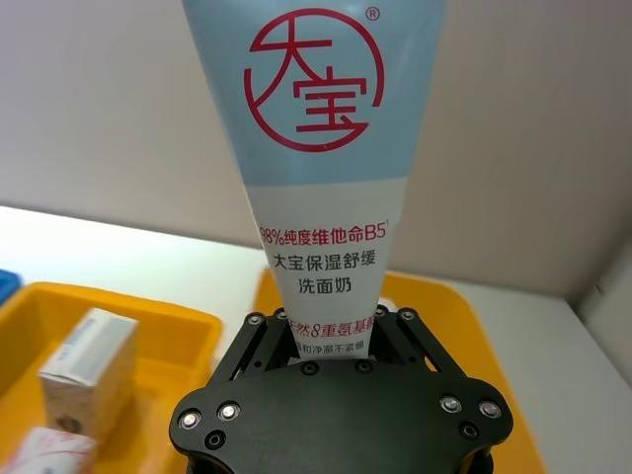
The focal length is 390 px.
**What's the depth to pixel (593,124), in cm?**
Estimated at 42.5 centimeters.

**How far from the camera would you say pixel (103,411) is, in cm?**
The camera is 25.5 centimeters from pixel (103,411).

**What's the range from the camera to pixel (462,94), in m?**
About 0.422 meters.

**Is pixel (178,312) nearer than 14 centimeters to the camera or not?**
No.

